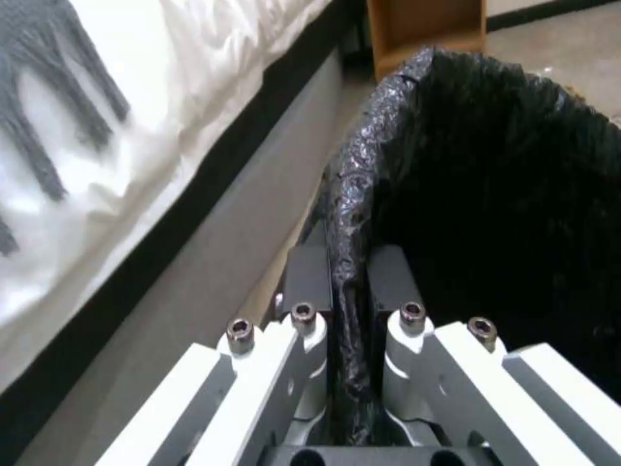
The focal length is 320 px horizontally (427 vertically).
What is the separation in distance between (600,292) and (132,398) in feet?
1.893

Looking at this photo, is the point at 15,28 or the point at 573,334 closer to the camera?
the point at 573,334

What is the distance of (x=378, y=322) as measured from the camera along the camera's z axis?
97 millimetres

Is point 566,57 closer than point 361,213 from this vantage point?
No

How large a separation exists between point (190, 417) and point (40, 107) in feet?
1.191

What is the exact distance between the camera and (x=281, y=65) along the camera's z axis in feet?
2.558

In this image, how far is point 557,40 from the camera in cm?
111.6

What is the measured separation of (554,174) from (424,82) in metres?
0.094

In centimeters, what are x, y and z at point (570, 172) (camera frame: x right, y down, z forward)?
(14.1, -2.6, 17.3)

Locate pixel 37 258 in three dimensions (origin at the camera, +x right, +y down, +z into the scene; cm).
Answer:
(-26.7, 1.6, 30.5)

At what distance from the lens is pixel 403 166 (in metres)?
0.145

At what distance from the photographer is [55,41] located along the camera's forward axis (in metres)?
0.320

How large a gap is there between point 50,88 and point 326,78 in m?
0.858

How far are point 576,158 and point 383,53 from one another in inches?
50.93

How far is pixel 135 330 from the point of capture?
0.482 m

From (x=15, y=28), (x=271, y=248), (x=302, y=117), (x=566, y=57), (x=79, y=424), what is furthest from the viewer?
(x=566, y=57)

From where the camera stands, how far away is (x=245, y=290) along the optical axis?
69.5 cm

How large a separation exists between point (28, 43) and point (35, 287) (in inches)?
6.98

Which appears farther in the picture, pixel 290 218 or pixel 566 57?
pixel 566 57

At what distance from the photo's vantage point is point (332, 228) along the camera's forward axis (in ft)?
0.383

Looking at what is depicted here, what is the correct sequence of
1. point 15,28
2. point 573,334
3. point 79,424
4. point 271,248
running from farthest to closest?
point 271,248, point 79,424, point 15,28, point 573,334

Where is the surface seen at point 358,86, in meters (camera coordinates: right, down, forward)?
(0.197, -0.485, 1.371)

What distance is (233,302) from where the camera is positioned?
0.666 meters
